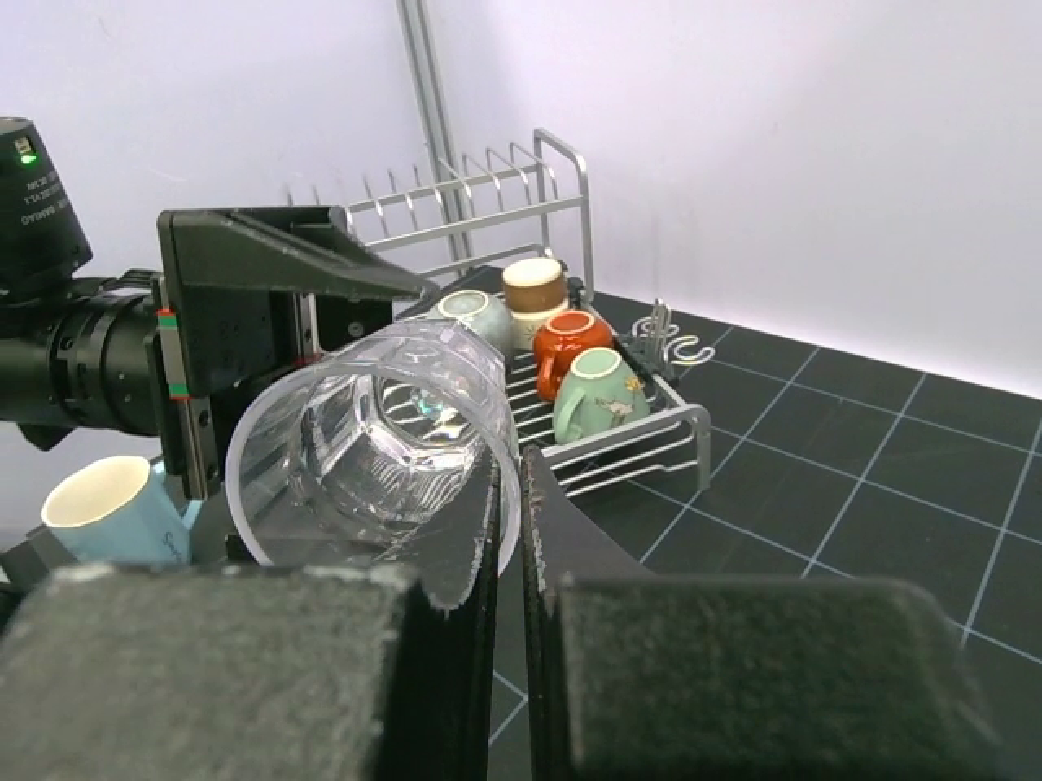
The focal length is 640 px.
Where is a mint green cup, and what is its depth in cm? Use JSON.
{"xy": [603, 399], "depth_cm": 55.2}
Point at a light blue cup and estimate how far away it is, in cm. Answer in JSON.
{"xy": [109, 511], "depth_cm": 48.6}
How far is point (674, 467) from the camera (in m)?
0.56
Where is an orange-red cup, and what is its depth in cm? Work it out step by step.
Position in the image: (570, 332)
Opposite edges: (537, 372), (595, 318)
Size in the image = sqrt((595 - 537)**2 + (372 - 318)**2) = 79 px
Real size ~ 8.1 cm
Depth = focal length * real size / size in the image = 640 * 8.1 / 79 = 65.6 cm
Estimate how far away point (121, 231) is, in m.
0.67
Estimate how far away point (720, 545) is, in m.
0.52
